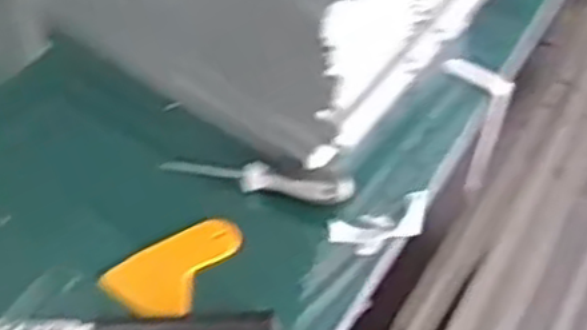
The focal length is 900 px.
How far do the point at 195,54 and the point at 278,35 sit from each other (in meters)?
0.123

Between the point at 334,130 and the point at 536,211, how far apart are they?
0.382m

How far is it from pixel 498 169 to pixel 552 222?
0.095 m

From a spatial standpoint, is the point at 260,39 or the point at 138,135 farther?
the point at 138,135

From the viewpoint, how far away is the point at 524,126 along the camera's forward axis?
1107 millimetres

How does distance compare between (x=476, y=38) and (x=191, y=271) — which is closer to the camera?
(x=191, y=271)

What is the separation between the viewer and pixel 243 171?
74.8 centimetres

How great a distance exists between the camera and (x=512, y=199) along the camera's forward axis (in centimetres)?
102.7

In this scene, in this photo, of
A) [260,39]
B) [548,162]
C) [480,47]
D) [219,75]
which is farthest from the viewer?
[480,47]

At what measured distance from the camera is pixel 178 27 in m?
0.757

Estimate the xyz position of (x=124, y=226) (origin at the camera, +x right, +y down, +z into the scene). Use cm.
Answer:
(-19.3, 6.9, 102.9)

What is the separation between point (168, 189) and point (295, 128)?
0.299m

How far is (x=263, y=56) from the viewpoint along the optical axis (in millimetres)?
700

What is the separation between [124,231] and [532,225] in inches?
17.96

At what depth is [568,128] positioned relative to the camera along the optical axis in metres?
1.085

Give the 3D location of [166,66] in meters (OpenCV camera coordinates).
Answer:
(-0.116, -0.090, 0.808)

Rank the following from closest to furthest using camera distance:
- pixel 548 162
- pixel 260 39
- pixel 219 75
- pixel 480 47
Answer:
pixel 260 39, pixel 219 75, pixel 548 162, pixel 480 47

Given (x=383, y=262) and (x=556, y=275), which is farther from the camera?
(x=556, y=275)

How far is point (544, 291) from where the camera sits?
934 millimetres

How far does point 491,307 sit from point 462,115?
19.6cm

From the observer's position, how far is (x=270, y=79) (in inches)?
28.05

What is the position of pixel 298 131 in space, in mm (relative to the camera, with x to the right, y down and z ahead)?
(4, -28, 741)

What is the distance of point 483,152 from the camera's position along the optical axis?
0.936 metres
